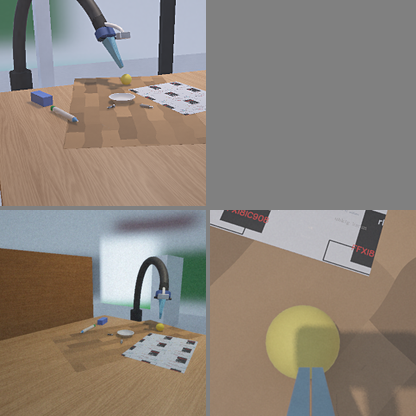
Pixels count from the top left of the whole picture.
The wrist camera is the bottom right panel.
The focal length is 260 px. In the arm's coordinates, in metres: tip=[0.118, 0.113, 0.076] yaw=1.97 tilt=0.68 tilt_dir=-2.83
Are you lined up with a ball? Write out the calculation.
Ball: pixel (302, 340)
Spot straight below the gripper: (305, 379)
Offset right in the image ≈ -0.002 m
Offset up in the image ≈ 0.017 m
Image right, in the arm's axes = (cos(yaw), sin(yaw)) = (cos(1.97), sin(1.97)) = (-0.389, 0.921)
Image up, in the arm's axes = (-sin(yaw), cos(yaw)) = (-0.921, -0.389)
Move = offset right × image right + offset up × image up = -0.002 × (-0.389, 0.921) + 0.017 × (-0.921, -0.389) = (-0.015, -0.008) m
Target = tip + move = (0.118, 0.113) + (-0.015, -0.008) = (0.103, 0.105) m
Distance to move = √((-0.015)² + (-0.008)²) = 0.017 m
Lined up (within 0.02 m)? 0.017 < 0.02, so yes
